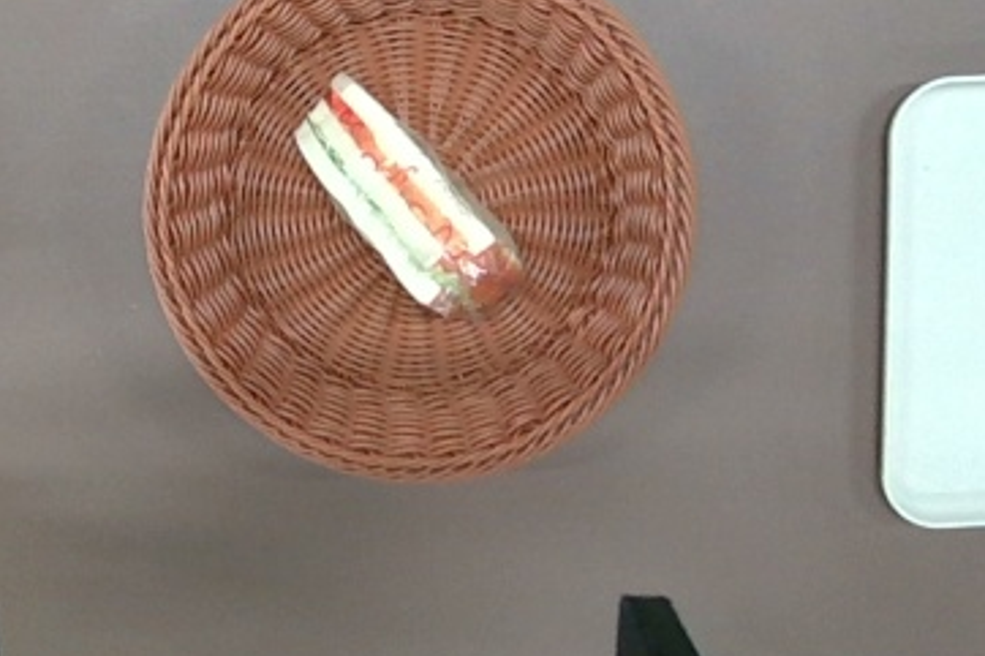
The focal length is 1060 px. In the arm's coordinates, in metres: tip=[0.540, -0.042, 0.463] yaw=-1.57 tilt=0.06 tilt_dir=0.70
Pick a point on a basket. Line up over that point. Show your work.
Basket: pixel (235, 344)
Where the gripper would land: (400, 267)
Offset right in the image ≈ -0.094 m
Offset up in the image ≈ -0.039 m
Image right, in the arm's axes = (cos(yaw), sin(yaw)) = (cos(-1.57), sin(-1.57)) = (0.001, -1.000)
Image up, in the arm's axes = (-sin(yaw), cos(yaw)) = (1.000, 0.001)
Move = offset right × image right + offset up × image up = -0.094 × (0.001, -1.000) + (-0.039) × (1.000, 0.001) = (-0.039, 0.094) m
New position = tip + move = (0.540, -0.042) + (-0.039, 0.094) = (0.501, 0.052) m
Length of the move = √((-0.039)² + 0.094²) = 0.102 m
Already lined up (within 0.02 m)? 0.102 ≥ 0.02, so no
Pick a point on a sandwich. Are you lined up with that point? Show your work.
Sandwich: pixel (406, 202)
Where the gripper would land: (400, 267)
Offset right in the image ≈ 0.007 m
Offset up in the image ≈ 0.044 m
Image right, in the arm's axes = (cos(yaw), sin(yaw)) = (cos(-1.57), sin(-1.57)) = (0.001, -1.000)
Image up, in the arm's axes = (-sin(yaw), cos(yaw)) = (1.000, 0.001)
Move = offset right × image right + offset up × image up = 0.007 × (0.001, -1.000) + 0.044 × (1.000, 0.001) = (0.044, -0.007) m
New position = tip + move = (0.540, -0.042) + (0.044, -0.007) = (0.584, -0.049) m
Length of the move = √(0.044² + (-0.007)²) = 0.045 m
Lined up (within 0.02 m)? 0.045 ≥ 0.02, so no
